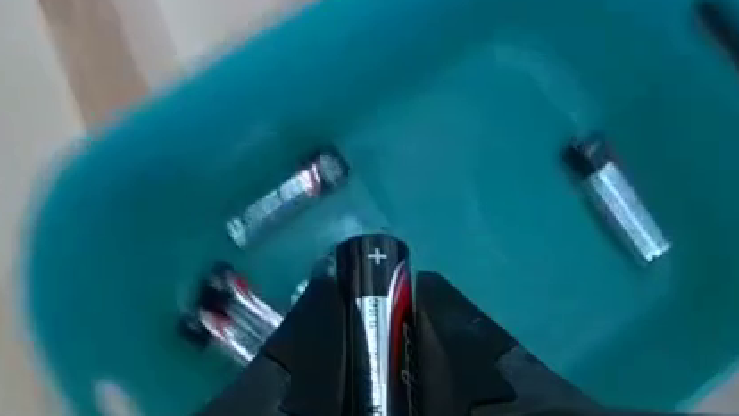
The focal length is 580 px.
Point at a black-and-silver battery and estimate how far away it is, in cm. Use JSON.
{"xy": [589, 159], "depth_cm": 21.8}
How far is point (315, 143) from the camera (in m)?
0.21
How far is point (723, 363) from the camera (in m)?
0.17
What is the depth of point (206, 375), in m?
0.20
